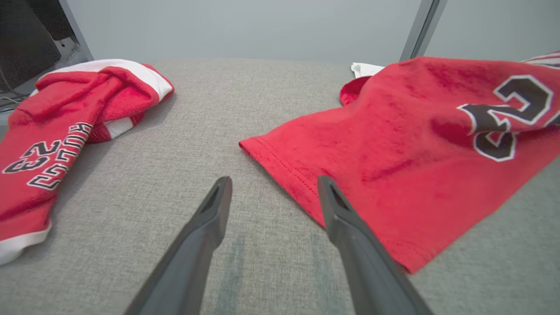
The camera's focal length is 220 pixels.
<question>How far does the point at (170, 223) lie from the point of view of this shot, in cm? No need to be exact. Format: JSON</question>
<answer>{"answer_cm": 14}</answer>
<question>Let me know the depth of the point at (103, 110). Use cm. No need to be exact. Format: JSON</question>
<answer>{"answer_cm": 18}</answer>
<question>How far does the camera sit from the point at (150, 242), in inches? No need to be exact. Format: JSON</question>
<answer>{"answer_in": 5}</answer>
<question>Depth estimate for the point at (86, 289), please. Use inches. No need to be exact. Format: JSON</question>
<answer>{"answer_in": 4}</answer>
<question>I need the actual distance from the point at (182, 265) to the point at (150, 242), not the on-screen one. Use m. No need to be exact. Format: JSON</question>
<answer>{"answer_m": 0.09}</answer>
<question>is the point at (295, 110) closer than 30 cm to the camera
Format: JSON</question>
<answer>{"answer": true}</answer>
